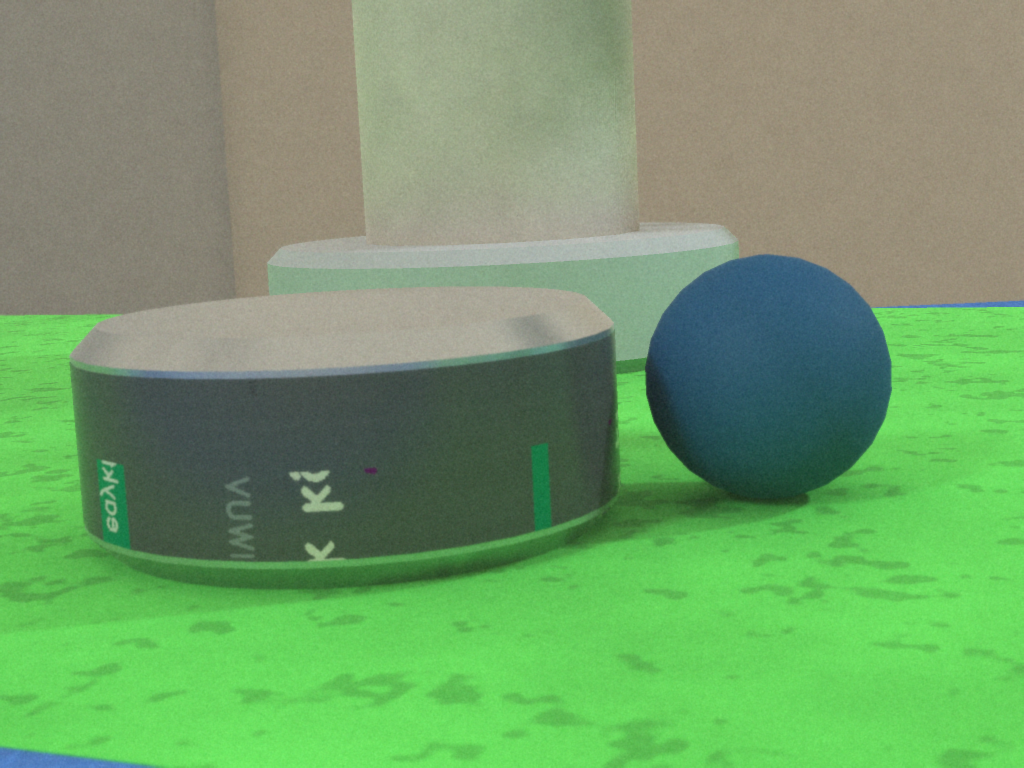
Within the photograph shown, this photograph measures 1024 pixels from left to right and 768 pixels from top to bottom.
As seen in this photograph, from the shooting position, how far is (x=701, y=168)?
3.725 metres

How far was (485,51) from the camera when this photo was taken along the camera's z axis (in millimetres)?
419

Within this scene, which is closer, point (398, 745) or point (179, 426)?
point (398, 745)

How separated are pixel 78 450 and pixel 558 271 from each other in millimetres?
185

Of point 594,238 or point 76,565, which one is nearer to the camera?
point 76,565

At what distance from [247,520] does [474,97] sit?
0.233 m

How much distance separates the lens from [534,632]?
0.190 meters

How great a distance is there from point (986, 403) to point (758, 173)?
11.067ft

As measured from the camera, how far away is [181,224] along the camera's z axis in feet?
14.765

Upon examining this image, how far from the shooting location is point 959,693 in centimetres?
16.2

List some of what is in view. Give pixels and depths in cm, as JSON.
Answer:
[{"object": "can", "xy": [346, 434], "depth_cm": 20.7}]

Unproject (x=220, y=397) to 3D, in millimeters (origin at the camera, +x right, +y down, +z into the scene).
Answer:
(-39, 2, 208)

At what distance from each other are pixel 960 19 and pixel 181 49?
7.326 feet

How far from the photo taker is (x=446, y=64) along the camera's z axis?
1.381 ft

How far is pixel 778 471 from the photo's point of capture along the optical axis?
24.2cm

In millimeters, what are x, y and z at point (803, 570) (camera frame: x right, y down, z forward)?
(40, 25, 212)

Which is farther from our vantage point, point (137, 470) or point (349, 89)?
point (349, 89)

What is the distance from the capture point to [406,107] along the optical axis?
0.429 meters
